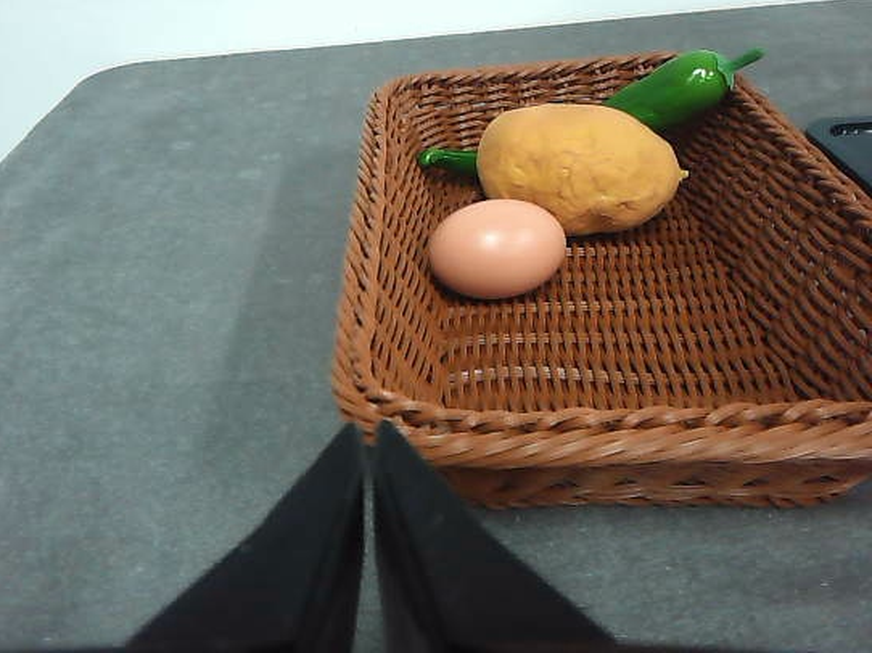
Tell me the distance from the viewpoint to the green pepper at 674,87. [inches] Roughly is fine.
14
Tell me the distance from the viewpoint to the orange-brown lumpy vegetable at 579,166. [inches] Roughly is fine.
13
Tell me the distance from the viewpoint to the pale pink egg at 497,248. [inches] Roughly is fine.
12
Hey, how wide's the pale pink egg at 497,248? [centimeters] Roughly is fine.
6
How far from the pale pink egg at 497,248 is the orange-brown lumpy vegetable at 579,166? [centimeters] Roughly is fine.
6
